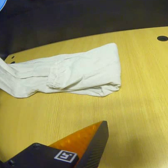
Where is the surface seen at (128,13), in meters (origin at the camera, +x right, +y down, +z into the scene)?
(0.189, -0.382, 0.527)

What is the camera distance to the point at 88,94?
16.49 inches

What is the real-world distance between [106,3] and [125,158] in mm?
642

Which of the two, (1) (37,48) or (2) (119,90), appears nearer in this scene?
(2) (119,90)

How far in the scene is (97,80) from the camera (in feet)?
1.31

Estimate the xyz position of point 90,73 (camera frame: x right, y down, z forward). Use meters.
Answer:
(0.021, -0.037, 0.418)

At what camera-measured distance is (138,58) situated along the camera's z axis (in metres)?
0.46

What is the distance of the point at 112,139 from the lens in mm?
298

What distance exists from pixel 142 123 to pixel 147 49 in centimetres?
36.1

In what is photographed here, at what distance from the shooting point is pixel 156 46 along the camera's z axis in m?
0.48

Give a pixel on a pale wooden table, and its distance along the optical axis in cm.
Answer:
[143,113], 31.3 cm

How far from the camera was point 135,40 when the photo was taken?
0.56 m

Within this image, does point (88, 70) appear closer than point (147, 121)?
No

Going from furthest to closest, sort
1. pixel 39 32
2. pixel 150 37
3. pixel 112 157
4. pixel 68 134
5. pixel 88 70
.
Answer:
pixel 39 32
pixel 150 37
pixel 88 70
pixel 68 134
pixel 112 157

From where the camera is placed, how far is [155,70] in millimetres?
394

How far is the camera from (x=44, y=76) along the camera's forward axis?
1.812 feet

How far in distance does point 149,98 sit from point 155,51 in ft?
0.84

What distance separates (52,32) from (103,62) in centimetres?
40.7
